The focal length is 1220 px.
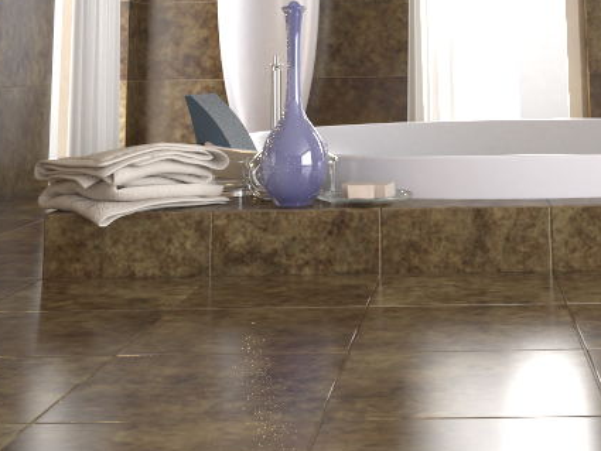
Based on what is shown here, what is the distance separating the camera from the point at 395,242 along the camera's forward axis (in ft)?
8.26

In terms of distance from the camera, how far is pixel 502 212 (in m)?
2.48

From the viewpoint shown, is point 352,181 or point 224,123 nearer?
point 352,181

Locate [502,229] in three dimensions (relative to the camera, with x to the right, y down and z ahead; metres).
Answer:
(0.39, 0.01, 2.49)

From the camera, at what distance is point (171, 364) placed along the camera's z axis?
1.85 metres

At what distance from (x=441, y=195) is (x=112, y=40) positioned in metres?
2.83

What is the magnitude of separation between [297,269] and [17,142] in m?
2.06

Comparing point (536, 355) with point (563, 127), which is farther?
point (563, 127)

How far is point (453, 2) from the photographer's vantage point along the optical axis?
5.57 m

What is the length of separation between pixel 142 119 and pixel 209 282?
135 inches

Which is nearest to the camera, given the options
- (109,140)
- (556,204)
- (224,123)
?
(556,204)

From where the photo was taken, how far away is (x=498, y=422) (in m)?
1.50

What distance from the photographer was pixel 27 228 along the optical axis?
3.44 m

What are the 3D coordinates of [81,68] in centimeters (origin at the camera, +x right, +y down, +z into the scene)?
(-83, -58, 476)

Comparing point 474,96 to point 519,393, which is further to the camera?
point 474,96

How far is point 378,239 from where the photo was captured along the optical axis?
8.28 ft

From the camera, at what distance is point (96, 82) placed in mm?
4965

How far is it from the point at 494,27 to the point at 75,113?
6.31ft

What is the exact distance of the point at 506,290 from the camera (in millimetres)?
2296

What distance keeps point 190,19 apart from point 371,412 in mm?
4386

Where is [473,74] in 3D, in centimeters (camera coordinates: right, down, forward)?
(77, -65, 557)

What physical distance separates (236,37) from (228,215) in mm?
2877

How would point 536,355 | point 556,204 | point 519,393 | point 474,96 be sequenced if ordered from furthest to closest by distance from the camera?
point 474,96 → point 556,204 → point 536,355 → point 519,393
